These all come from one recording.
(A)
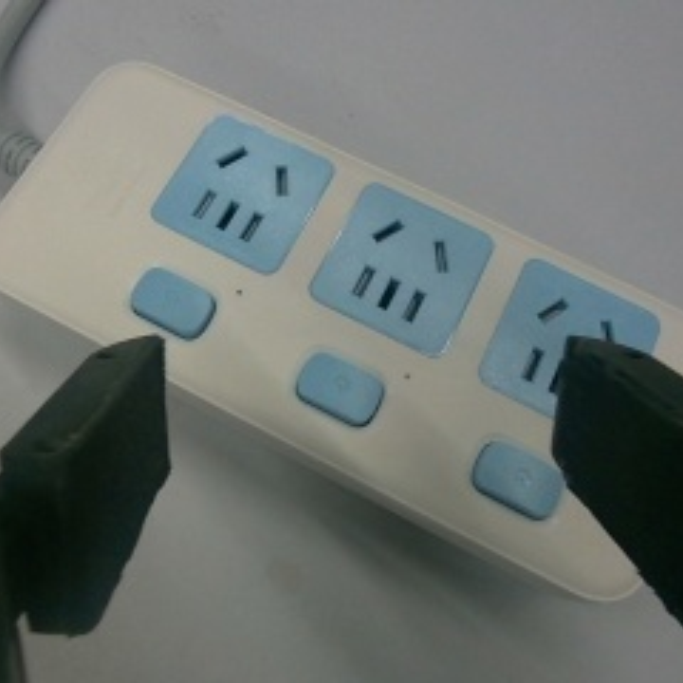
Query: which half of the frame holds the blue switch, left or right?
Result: right
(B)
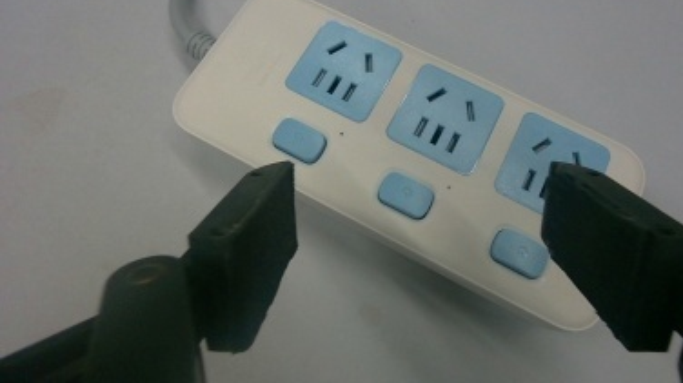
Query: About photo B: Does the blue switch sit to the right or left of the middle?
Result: right
